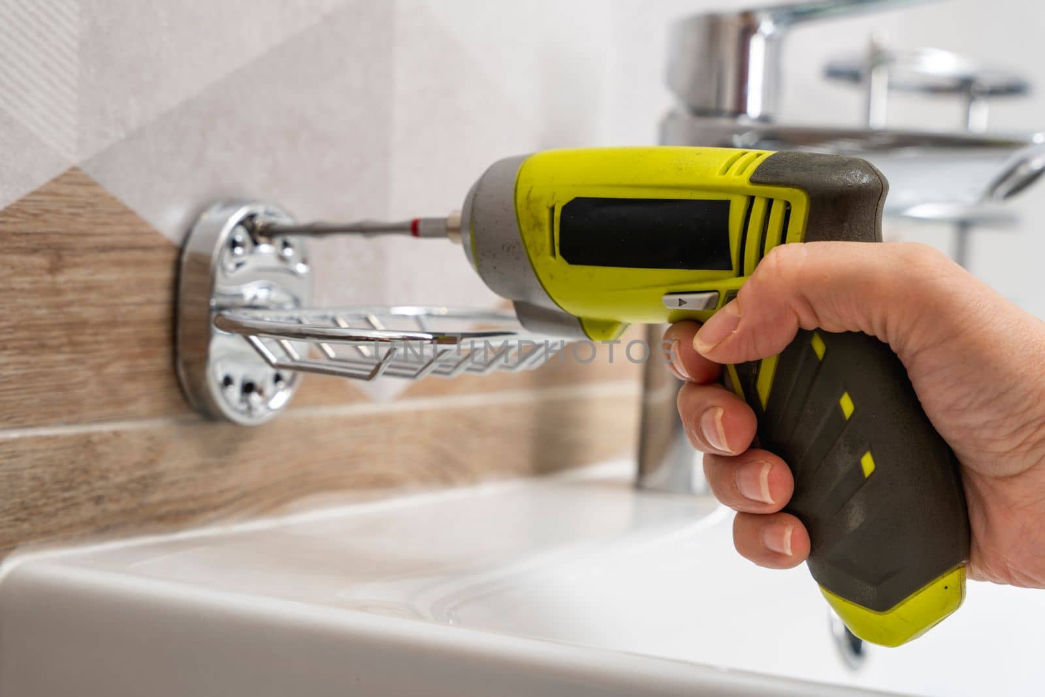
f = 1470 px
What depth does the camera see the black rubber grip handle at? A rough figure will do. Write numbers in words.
Forty-three centimetres
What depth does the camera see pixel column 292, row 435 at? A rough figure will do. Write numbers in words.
Fifty-eight centimetres
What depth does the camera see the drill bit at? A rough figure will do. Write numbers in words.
Fifty-two centimetres
